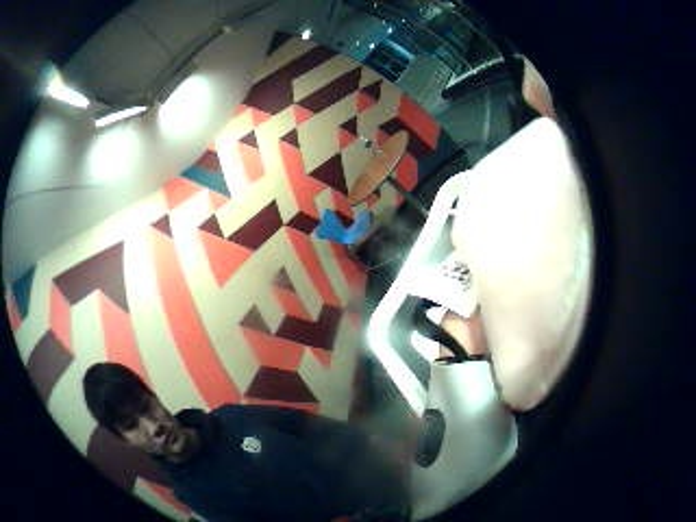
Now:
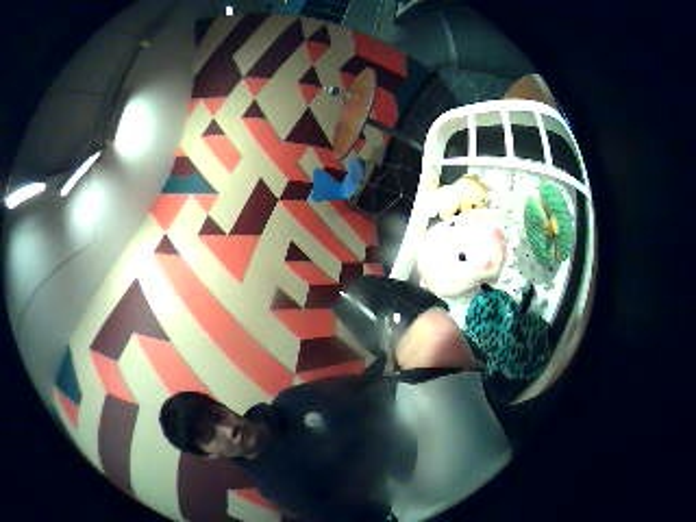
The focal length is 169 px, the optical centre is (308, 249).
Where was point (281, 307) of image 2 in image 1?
[251, 326]
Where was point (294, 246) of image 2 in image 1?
[284, 273]
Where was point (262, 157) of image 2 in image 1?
[282, 181]
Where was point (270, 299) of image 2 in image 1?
[243, 314]
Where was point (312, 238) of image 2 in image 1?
[303, 270]
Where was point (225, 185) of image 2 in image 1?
[239, 193]
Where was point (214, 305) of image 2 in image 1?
[185, 298]
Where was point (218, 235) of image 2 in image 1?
[215, 236]
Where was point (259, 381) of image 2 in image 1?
[202, 388]
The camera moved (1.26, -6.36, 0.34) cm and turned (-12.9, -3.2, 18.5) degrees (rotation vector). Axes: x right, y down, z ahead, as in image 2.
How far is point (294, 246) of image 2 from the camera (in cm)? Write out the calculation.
Same point in image 1: (284, 273)
Lens distortion: small
Without the rotation = (284, 273) rotated by (12.9, 3.2, -18.5) degrees = (296, 240)
Disparity in y = 240 − 246 = -6 px, too small to triangulate
Depth by eye ≈ 176.3 cm
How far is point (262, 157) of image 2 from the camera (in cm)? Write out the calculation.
Same point in image 1: (282, 181)
Lens distortion: too large to triangulate
Depth by eye ≈ 200.4 cm
